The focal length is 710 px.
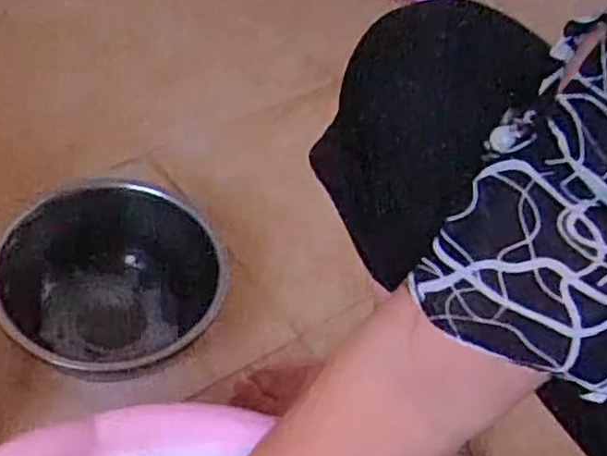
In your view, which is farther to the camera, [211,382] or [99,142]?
[99,142]

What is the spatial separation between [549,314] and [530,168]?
59mm

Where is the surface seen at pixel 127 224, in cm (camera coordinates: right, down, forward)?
(-17.9, -0.4, 71.4)

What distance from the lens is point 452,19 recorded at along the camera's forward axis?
412mm

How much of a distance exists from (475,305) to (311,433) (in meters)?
0.121

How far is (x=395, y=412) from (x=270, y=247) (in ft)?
1.570

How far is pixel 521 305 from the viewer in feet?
0.968

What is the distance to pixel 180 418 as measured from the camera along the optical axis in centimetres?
48.2

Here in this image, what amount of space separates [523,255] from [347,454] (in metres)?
0.147

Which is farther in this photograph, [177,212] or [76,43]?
[76,43]

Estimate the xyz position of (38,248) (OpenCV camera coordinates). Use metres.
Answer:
(-0.262, 0.020, 0.684)

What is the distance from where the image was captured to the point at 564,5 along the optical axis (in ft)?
3.664

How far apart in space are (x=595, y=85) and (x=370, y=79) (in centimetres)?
18.8

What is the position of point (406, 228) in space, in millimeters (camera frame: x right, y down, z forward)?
(64, 1, 452)

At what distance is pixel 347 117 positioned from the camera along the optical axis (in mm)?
440

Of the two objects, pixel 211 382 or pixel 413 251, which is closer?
pixel 413 251

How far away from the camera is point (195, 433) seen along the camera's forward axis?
483 mm

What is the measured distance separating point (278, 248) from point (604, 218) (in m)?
0.578

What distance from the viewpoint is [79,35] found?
134.1 centimetres

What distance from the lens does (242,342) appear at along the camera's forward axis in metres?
0.713

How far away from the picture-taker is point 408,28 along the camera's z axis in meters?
0.416

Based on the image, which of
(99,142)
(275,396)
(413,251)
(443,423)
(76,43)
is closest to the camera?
(443,423)

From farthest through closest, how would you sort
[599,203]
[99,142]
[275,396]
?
[99,142] > [275,396] > [599,203]
